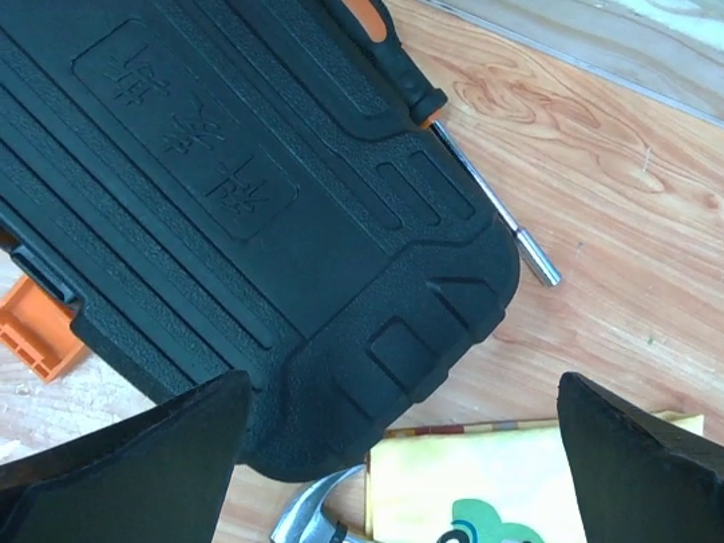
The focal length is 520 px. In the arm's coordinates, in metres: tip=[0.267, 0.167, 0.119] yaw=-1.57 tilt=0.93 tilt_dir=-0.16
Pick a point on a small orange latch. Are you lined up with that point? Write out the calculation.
Small orange latch: at (36, 333)
Spot straight below the gripper: (382, 377)
Offset right in the image: about -0.139 m
Offset up in the image: about 0.015 m
Image right, in the arm's axes = (cos(yaw), sin(yaw)) = (cos(-1.57), sin(-1.57)) = (0.001, -1.000)
Image up, in the arm's axes = (-sin(yaw), cos(yaw)) = (1.000, 0.001)
Move = offset right * image right + offset up * image up = -0.139 * (0.001, -1.000) + 0.015 * (1.000, 0.001) = (0.015, 0.139) m
New position = tip + move = (0.267, 0.167) + (0.015, 0.139) = (0.282, 0.306) m
Distance to move = sqrt(0.015^2 + 0.139^2) = 0.140 m
Lined up (within 0.02 m)? 0.140 >= 0.02, so no
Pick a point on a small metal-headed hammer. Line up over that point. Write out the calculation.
Small metal-headed hammer: at (304, 528)
Spot straight below the gripper: (382, 377)
Offset right in the image: about -0.026 m
Offset up in the image: about -0.070 m
Image right, in the arm's axes = (cos(yaw), sin(yaw)) = (cos(-1.57), sin(-1.57)) = (0.001, -1.000)
Image up, in the arm's axes = (-sin(yaw), cos(yaw)) = (1.000, 0.001)
Move = offset right * image right + offset up * image up = -0.026 * (0.001, -1.000) + (-0.070) * (1.000, 0.001) = (-0.070, 0.026) m
New position = tip + move = (0.267, 0.167) + (-0.070, 0.026) = (0.197, 0.193) m
Distance to move = sqrt((-0.070)^2 + 0.026^2) = 0.075 m
Lined up before moving (within 0.02 m)? 0.075 >= 0.02, so no
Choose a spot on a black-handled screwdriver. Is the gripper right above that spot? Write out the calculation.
Black-handled screwdriver: at (364, 19)
Spot straight below the gripper: (382, 377)
Offset right in the image: about -0.005 m
Offset up in the image: about 0.152 m
Image right, in the arm's axes = (cos(yaw), sin(yaw)) = (cos(-1.57), sin(-1.57)) = (0.001, -1.000)
Image up, in the arm's axes = (-sin(yaw), cos(yaw)) = (1.000, 0.001)
Move = offset right * image right + offset up * image up = -0.005 * (0.001, -1.000) + 0.152 * (1.000, 0.001) = (0.152, 0.005) m
New position = tip + move = (0.267, 0.167) + (0.152, 0.005) = (0.419, 0.172) m
Distance to move = sqrt(0.152^2 + 0.005^2) = 0.152 m
Lined up (within 0.02 m)? 0.152 >= 0.02, so no
